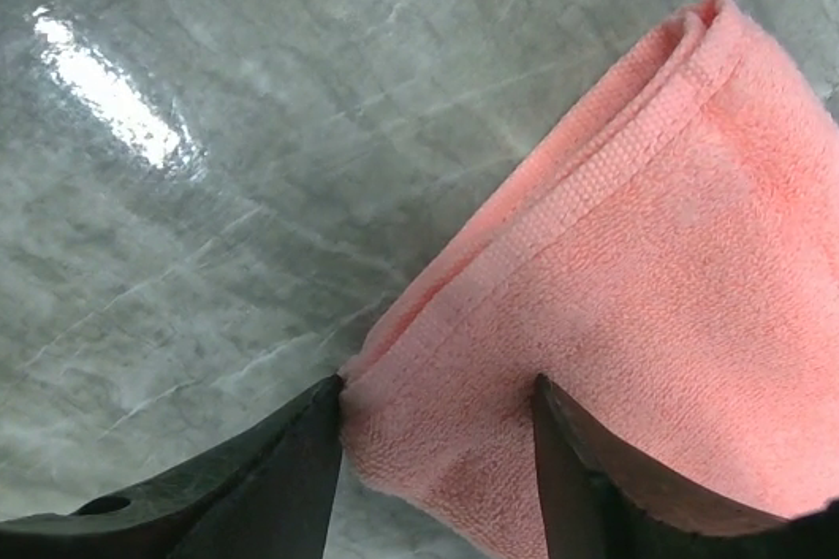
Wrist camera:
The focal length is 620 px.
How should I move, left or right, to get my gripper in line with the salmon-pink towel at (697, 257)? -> Right for the salmon-pink towel at (697, 257).
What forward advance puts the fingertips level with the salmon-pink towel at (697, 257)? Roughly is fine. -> Roughly 0.02 meters.
